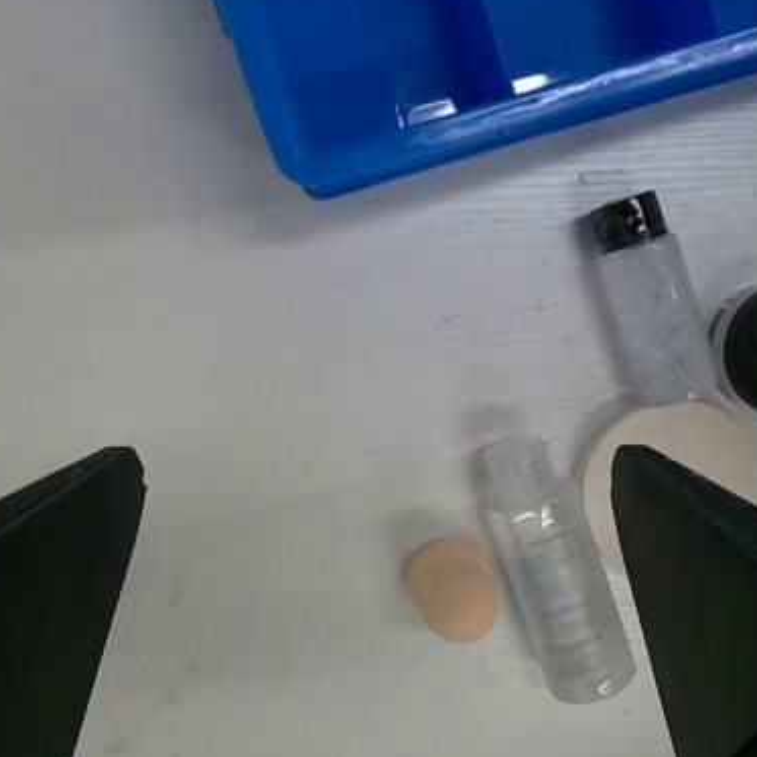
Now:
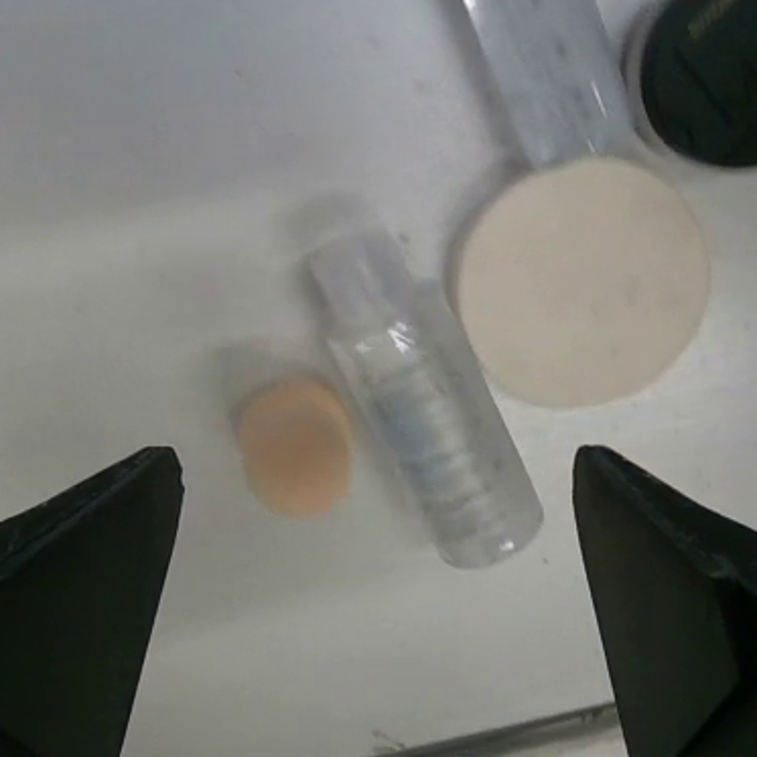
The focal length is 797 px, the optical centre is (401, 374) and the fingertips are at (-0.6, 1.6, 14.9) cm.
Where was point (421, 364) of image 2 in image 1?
[559, 536]
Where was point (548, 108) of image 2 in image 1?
[662, 367]
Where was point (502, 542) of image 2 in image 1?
[602, 684]
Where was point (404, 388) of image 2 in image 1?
[544, 553]
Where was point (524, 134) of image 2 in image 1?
[640, 381]
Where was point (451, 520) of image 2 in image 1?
[568, 660]
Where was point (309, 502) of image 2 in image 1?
[461, 632]
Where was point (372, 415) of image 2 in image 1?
[516, 570]
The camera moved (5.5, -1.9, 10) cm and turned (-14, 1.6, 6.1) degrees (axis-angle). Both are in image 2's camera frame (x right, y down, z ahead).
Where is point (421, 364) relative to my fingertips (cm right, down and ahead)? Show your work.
In image 1: (559, 536)
Lens distortion: small
Corrected for the turn = (559, 536) rotated by (14, -1.6, -6.1) degrees = (539, 323)
Shift in x = 539 - 421 = 118 px
Pixels from centre = 539 - 401 = 138 px
Depth = (focal length * move right - pixels from centre * move ahead) / shift = (797 * 5.5 - 138 * 10) / 118 = (4383.5 - 1380) / 118 = 3003.5 / 118 = 25.5 cm
Right of the camera = (x - centre x) * depth / focal length = (421 - 401) * 25.5 / 797 = 0.6 cm
Down from the camera = (y - centre y) * depth / focal length = (364 - 374) * 25.5 / 797 = -0.3 cm
From the fingertips = (right, down, depth) - fingertips = (0.6, -0.3, 25.5) - (-0.6, 1.6, 14.9) = (1.2, -1.9, 10.6) cm
Between the fingers? no
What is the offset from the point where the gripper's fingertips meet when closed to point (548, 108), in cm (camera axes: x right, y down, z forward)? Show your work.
In image 1: (662, 367)
Lens distortion: small
Corrected for the turn = (662, 367) rotated by (14, -1.6, -6.1) degrees = (634, 141)
Shift in x = 634 - 548 = 86 px
Pixels from centre = 634 - 401 = 233 px
Depth = (focal length * move right - pixels from centre * move ahead) / shift = (797 * 5.5 - 233 * 10) / 86 = (4383.5 - 2330) / 86 = 2053.5 / 86 = 23.9 cm
Right of the camera = (x - centre x) * depth / focal length = (548 - 401) * 23.9 / 797 = 4.4 cm
Down from the camera = (y - centre y) * depth / focal length = (108 - 374) * 23.9 / 797 = -8.0 cm
From the fingertips = (right, down, depth) - fingertips = (4.4, -8.0, 23.9) - (-0.6, 1.6, 14.9) = (5.0, -9.6, 9.0) cm
Between the fingers? no
